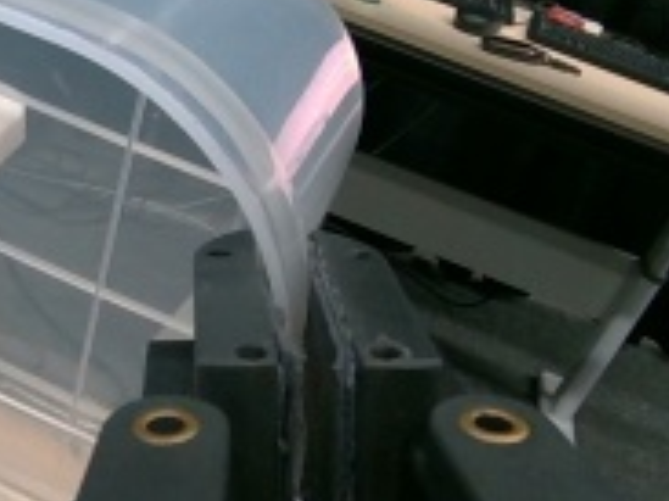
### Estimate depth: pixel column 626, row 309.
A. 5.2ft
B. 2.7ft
A

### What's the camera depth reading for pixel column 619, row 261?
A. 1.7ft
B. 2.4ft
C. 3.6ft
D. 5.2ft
D

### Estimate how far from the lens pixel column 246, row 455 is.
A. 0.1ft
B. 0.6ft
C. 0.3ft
C

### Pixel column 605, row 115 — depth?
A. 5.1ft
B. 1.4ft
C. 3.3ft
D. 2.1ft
C

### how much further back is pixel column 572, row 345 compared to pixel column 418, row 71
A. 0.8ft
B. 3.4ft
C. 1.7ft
B

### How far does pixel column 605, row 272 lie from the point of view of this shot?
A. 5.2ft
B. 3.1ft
A

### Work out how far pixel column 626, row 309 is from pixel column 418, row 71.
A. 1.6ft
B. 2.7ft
B

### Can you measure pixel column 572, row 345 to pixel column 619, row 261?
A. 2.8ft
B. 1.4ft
B

